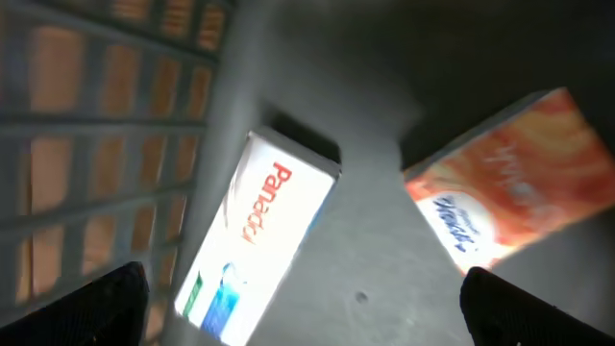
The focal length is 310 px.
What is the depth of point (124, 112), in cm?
13.0
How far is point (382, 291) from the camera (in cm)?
17.7
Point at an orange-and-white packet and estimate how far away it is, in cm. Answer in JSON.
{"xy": [509, 183], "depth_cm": 12.8}
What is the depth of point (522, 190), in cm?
12.7
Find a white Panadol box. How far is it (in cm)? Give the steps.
Location: (258, 241)
Endpoints: (215, 219), (292, 259)
Span in pixels = sqrt((292 - 215)^2 + (259 - 219)^2) = 87 px
Actual span ≈ 5.0 cm
Distance from the camera = focal length * actual span / span in pixels = 310 * 5.0 / 87 = 17.8 cm
